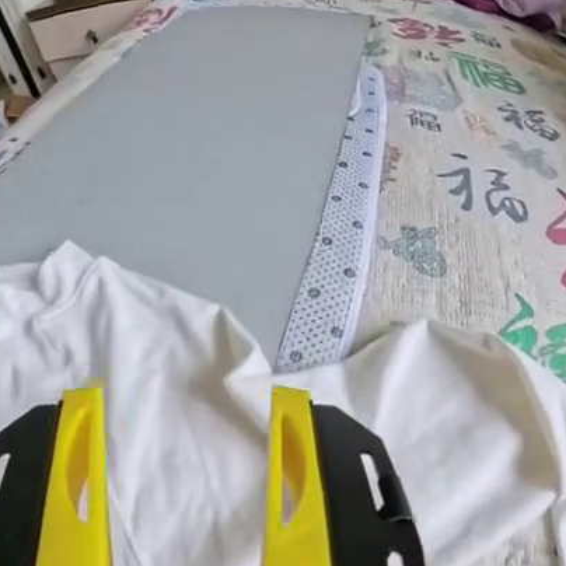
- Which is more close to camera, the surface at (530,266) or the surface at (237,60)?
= surface at (530,266)
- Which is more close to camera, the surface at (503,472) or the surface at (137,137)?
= surface at (503,472)
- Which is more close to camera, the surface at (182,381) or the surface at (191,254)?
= surface at (182,381)
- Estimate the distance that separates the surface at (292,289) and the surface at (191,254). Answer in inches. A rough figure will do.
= 4
